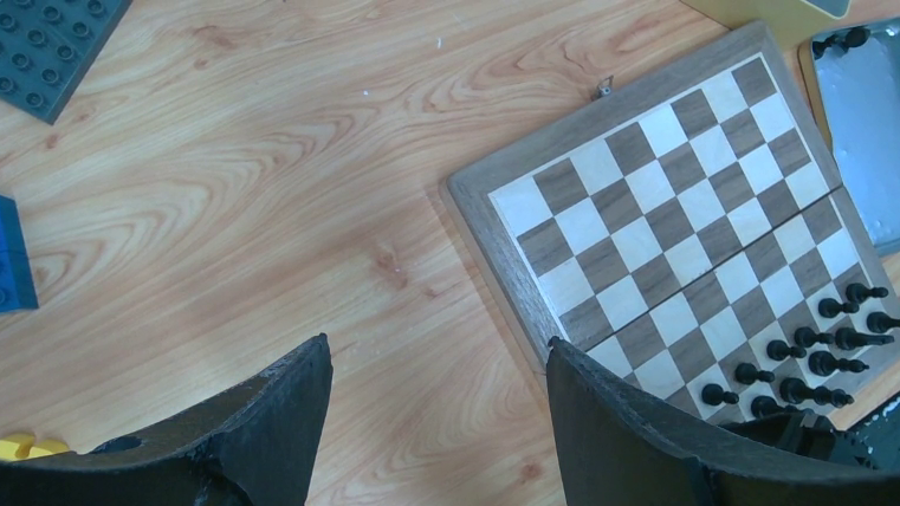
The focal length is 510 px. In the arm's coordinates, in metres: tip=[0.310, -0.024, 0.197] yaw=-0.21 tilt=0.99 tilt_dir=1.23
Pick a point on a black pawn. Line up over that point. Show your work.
Black pawn: pixel (717, 396)
Where the gripper would land: (383, 340)
Error right in the picture ≈ 0.231 m
Error up in the picture ≈ -0.038 m
Picture right, in the arm's axes = (cos(yaw), sin(yaw)) = (cos(-0.21), sin(-0.21)) = (0.978, -0.208)
Picture up, in the arm's axes = (-sin(yaw), cos(yaw)) = (0.208, 0.978)
Move = error right × picture right + error up × picture up = 0.231 × (0.978, -0.208) + (-0.038) × (0.208, 0.978) = (0.218, -0.085) m
Target = tip + move = (0.310, -0.024) + (0.218, -0.085) = (0.528, -0.109) m
Length of the move = √(0.218² + (-0.085)²) = 0.234 m
Lined up before the move (within 0.02 m)? 0.234 ≥ 0.02, so no
